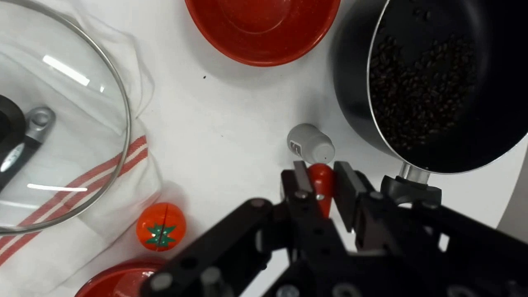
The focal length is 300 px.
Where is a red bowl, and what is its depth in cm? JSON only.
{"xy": [262, 32], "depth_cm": 36.2}
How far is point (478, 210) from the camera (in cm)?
50.8
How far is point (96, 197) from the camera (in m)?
0.37
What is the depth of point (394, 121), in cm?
41.9
